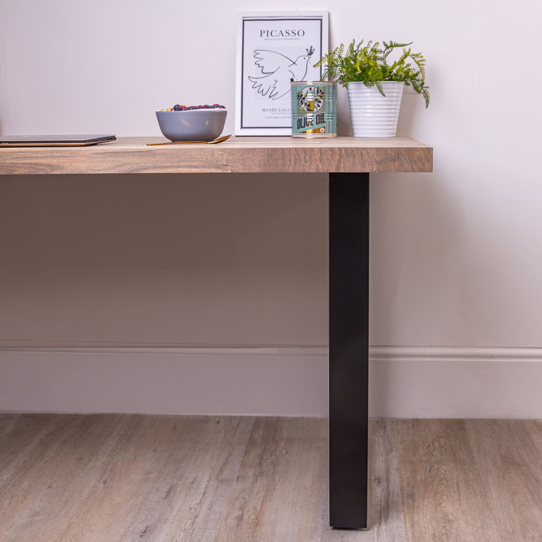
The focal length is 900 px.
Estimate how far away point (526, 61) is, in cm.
219.8
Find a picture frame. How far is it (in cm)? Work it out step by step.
Position in the image: (275, 66)
Edges: (248, 134), (296, 12)
Size in pixels = sqrt((296 - 248)^2 + (134 - 12)^2) = 131 px
Physical size: about 32.4 cm
Distance = focal length * physical size / size in pixels = 900 * 32.4 / 131 = 222.6 cm
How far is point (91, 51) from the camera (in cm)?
228.4
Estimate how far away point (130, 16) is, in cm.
226.0
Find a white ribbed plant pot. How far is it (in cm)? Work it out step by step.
Position in the image: (375, 108)
Edges: (365, 136), (385, 81)
Size in pixels = sqrt((385 - 365)^2 + (136 - 81)^2) = 59 px
Physical size: about 13.7 cm
Distance = focal length * physical size / size in pixels = 900 * 13.7 / 59 = 209.0 cm
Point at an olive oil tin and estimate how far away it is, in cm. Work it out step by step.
Position in the image: (314, 109)
Edges: (313, 81), (315, 136)
Size in pixels = sqrt((315 - 313)^2 + (136 - 81)^2) = 55 px
Physical size: about 12.5 cm
Distance = focal length * physical size / size in pixels = 900 * 12.5 / 55 = 204.5 cm
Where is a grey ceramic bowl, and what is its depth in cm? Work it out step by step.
Position in the image: (192, 124)
Edges: (159, 125), (225, 122)
Size in pixels = sqrt((225 - 159)^2 + (125 - 122)^2) = 66 px
Physical size: about 13.4 cm
Distance = focal length * physical size / size in pixels = 900 * 13.4 / 66 = 182.7 cm
